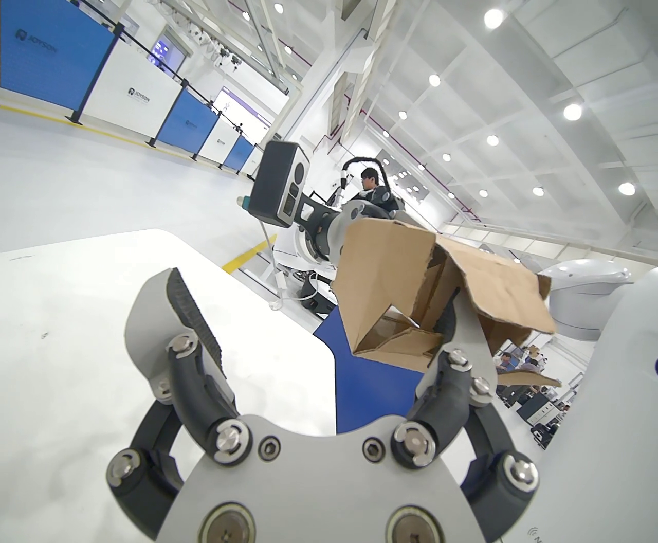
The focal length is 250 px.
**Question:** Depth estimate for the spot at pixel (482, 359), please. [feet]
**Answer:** 0.3 ft

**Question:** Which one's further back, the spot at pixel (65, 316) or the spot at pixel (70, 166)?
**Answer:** The spot at pixel (70, 166)

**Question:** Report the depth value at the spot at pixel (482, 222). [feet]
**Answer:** 23.0 ft

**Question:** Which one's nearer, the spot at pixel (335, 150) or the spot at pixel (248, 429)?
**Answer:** The spot at pixel (248, 429)

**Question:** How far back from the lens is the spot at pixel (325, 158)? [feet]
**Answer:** 22.4 ft

